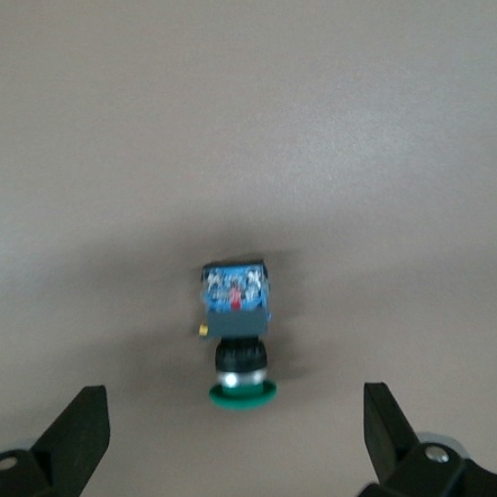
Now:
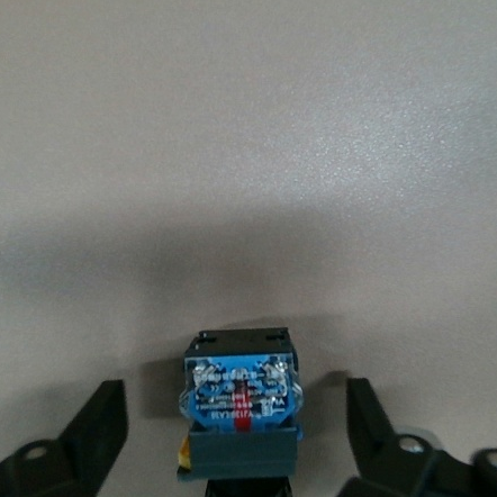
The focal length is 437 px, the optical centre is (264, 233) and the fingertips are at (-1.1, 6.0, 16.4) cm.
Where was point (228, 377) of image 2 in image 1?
[227, 280]
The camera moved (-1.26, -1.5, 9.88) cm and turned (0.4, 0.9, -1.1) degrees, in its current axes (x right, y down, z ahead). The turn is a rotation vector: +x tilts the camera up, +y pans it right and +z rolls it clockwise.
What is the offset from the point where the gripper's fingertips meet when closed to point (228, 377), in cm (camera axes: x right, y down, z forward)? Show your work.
Match in image 1: (227, 280)
Lens distortion: small
Corrected for the turn = (227, 280) rotated by (-0.4, -0.9, 1.1) degrees = (219, 282)
Disparity in y = 282 − 377 = -95 px
Pixels from centre = 282 − 233 = 49 px
Depth = (focal length × move down − pixels from centre × move ahead) ÷ disparity = (437 × (-1.5) − 49 × 9.88) ÷ (-95) = (-655.5 − 484.12) ÷ (-95) = -1139.62 ÷ (-95) = 12.0 cm
Right of the camera = (x − centre x) × depth ÷ focal length = (228 − 264) × 12.0 ÷ 437 = -1.0 cm
Down from the camera = (y − centre y) × depth ÷ focal length = (377 − 233) × 12.0 ÷ 437 = 4.0 cm
Offset = (right, down, depth) − fingertips = (-1.0, 4.0, 12.0) − (-1.1, 6.0, 16.4) = (0.1, -2.0, -4.4) cm
Between the fingers? no
